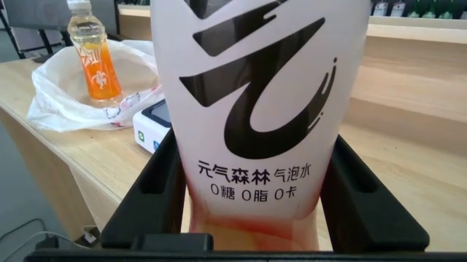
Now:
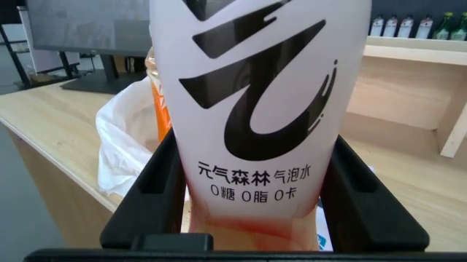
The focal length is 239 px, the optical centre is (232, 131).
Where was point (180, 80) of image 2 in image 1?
on the gripper
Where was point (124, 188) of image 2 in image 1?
[38, 118]
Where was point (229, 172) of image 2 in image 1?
moved
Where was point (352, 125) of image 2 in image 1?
hidden
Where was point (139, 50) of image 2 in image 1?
hidden
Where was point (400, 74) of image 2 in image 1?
hidden
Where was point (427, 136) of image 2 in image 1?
hidden
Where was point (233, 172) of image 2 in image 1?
moved
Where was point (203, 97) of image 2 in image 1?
on the gripper
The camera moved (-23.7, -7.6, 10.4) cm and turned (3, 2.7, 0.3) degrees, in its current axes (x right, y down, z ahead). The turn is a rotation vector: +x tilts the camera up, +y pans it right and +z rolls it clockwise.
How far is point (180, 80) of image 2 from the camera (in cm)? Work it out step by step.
Match in image 1: it moves with the camera, so can't triangulate
Estimated depth ≈ 6.8 cm
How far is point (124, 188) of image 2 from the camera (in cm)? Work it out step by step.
Match in image 1: (38, 118)
Lens distortion: small
Without the rotation = (38, 118) rotated by (-3, -2.7, -0.3) degrees = (19, 131)
Shift in x = 19 − 124 = -105 px
Pixels from centre = 19 − 232 = -213 px
Depth = (focal length × move right − pixels from centre × move ahead) ÷ shift = (239 × (-23.7) − (-213) × 10.4) ÷ (-105) = (-5664.3 − (-2215.2)) ÷ (-105) = -3449.1 ÷ (-105) = 32.8 cm
